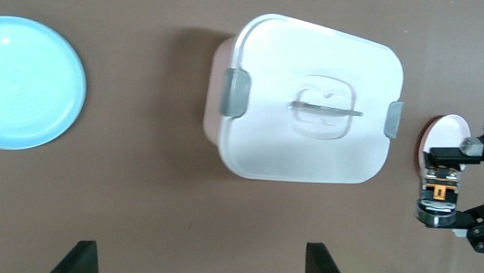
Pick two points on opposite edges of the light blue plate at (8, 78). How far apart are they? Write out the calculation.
Physical size ≈ 18.4 cm
Edge pixels: (8, 16), (8, 149)
Apparent size = 149 - 16 = 133 px
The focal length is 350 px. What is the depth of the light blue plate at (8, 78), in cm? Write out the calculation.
Depth = focal length * physical size / apparent size = 350 * 18.4 / 133 = 48.4 cm
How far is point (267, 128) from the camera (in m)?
0.512
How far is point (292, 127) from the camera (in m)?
0.530
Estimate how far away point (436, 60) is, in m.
0.851
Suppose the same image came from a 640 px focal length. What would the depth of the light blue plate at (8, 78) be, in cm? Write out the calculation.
Depth = focal length * physical size / apparent size = 640 * 18.4 / 133 = 88.5 cm
